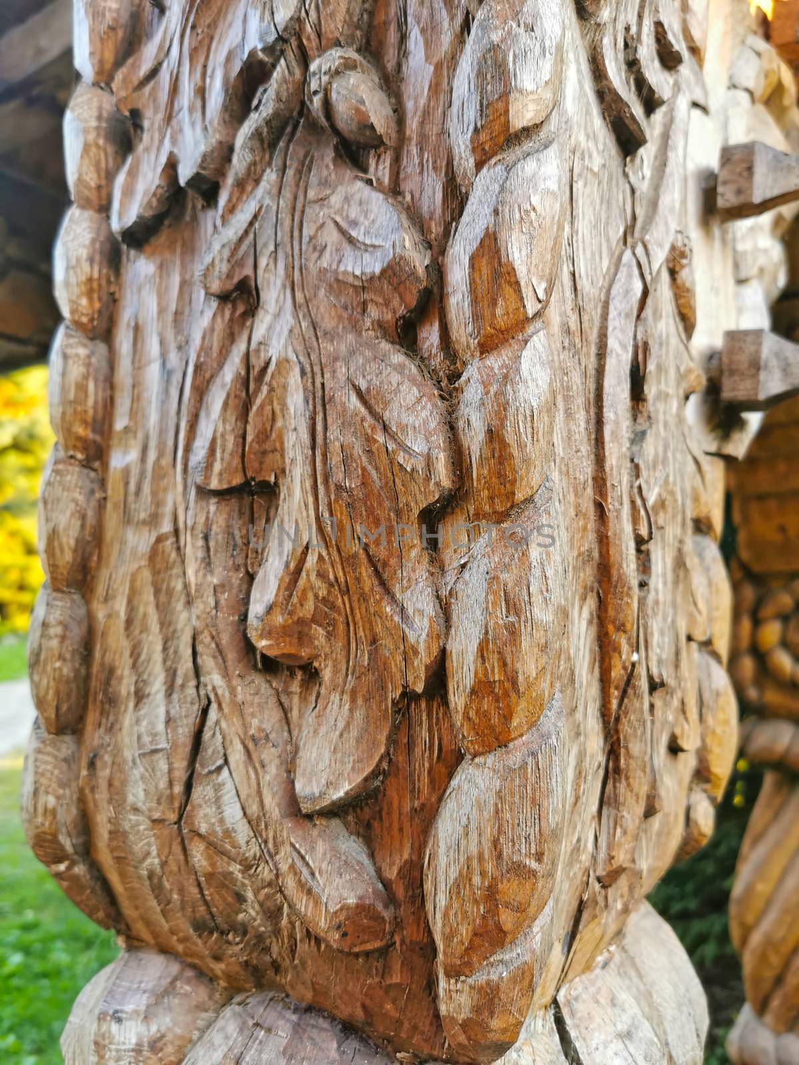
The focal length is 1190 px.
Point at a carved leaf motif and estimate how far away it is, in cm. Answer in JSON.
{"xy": [340, 455], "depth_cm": 59.5}
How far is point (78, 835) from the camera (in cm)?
69.9
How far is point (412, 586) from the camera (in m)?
0.581
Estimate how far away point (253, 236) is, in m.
0.630
